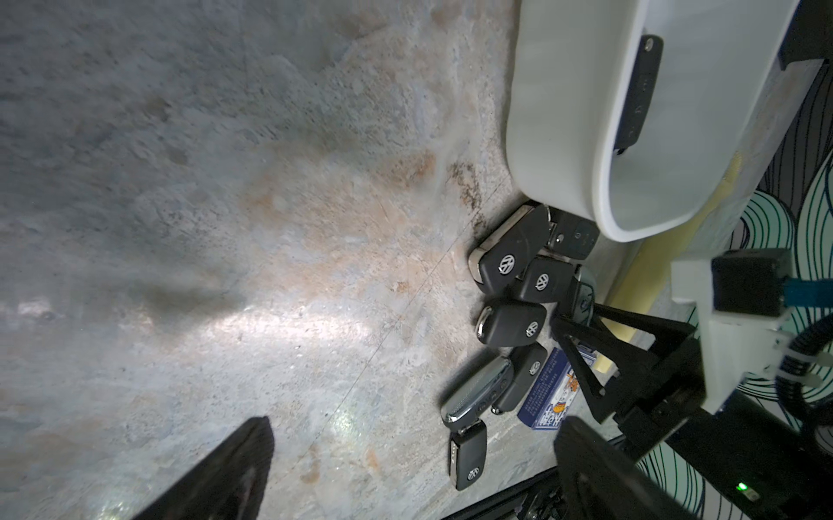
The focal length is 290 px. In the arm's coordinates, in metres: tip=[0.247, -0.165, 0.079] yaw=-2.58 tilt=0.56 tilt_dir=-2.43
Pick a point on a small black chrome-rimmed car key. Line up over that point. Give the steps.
Small black chrome-rimmed car key: at (527, 358)
Where the gripper would land: (338, 321)
Error right in the image: about 0.148 m
Error up in the image: about -0.078 m
Image right, in the arm's axes = (cos(yaw), sin(yaw)) = (cos(-2.58), sin(-2.58)) = (-0.846, -0.533)
Image up, in the arm's axes = (-sin(yaw), cos(yaw)) = (0.533, -0.846)
Move = error right * image right + error up * image up = 0.148 * (-0.846, -0.533) + (-0.078) * (0.533, -0.846) = (-0.167, -0.013) m
Goal = tip + move = (0.247, -0.165) + (-0.167, -0.013) = (0.080, -0.178) m
Distance to move = sqrt((-0.167)^2 + (-0.013)^2) = 0.168 m
Lined up to begin with (within 0.02 m)? 0.168 >= 0.02, so no
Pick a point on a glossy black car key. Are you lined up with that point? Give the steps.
Glossy black car key: at (548, 275)
Where the gripper would land: (338, 321)
Error right in the image: about 0.150 m
Error up in the image: about -0.006 m (measured parallel to the ground, though from here the point appears above the landing spot)
Image right, in the arm's axes = (cos(yaw), sin(yaw)) = (cos(-2.58), sin(-2.58)) = (-0.846, -0.533)
Image up, in the arm's axes = (-sin(yaw), cos(yaw)) = (0.533, -0.846)
Move = error right * image right + error up * image up = 0.150 * (-0.846, -0.533) + (-0.006) * (0.533, -0.846) = (-0.130, -0.075) m
Goal = tip + move = (0.247, -0.165) + (-0.130, -0.075) = (0.117, -0.240) m
Distance to move = sqrt((-0.130)^2 + (-0.075)^2) = 0.150 m
Lined up (within 0.02 m)? 0.150 >= 0.02, so no
